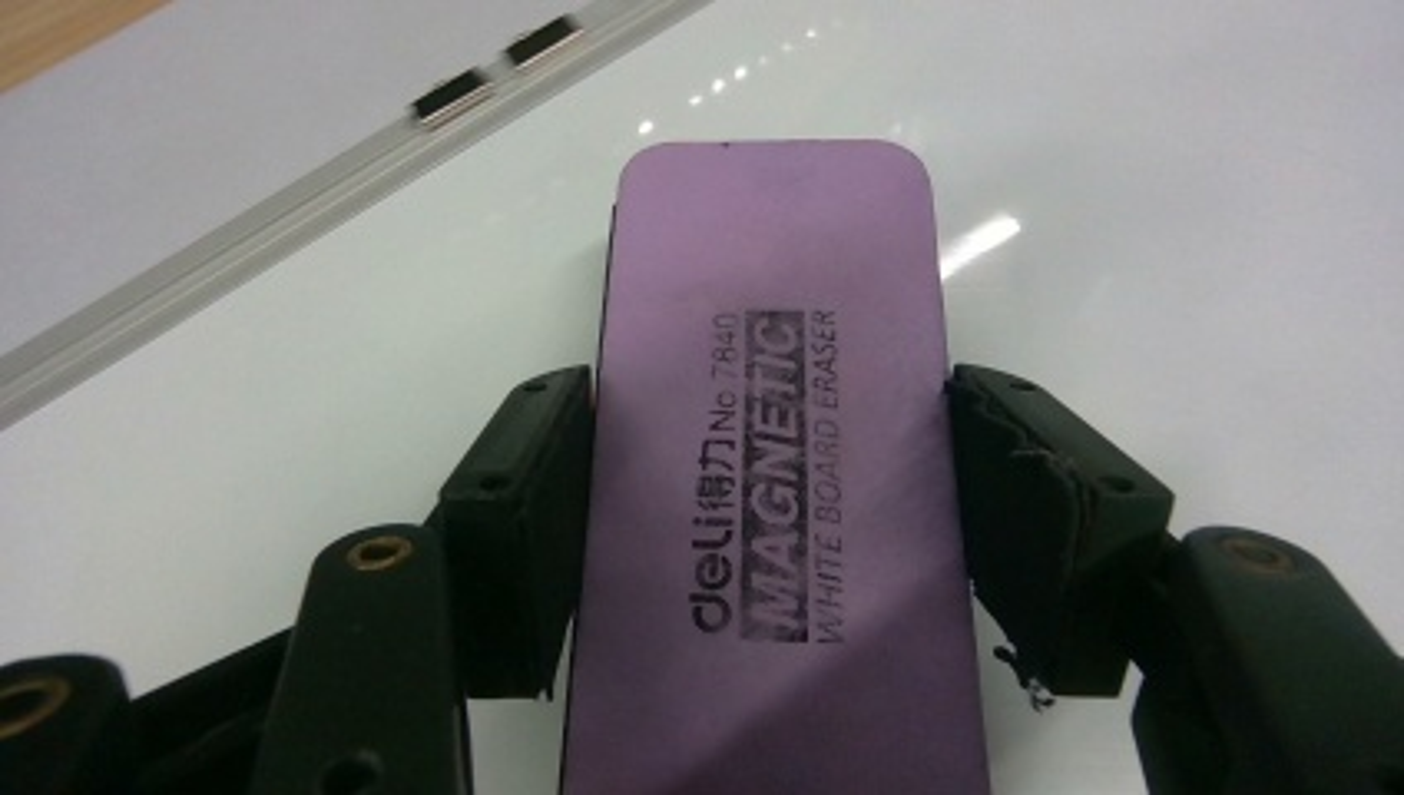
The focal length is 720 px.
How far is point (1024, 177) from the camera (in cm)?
14.4
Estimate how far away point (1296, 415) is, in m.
0.12
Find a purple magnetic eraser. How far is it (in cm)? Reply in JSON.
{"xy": [773, 677], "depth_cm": 7.9}
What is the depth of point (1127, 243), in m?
0.14
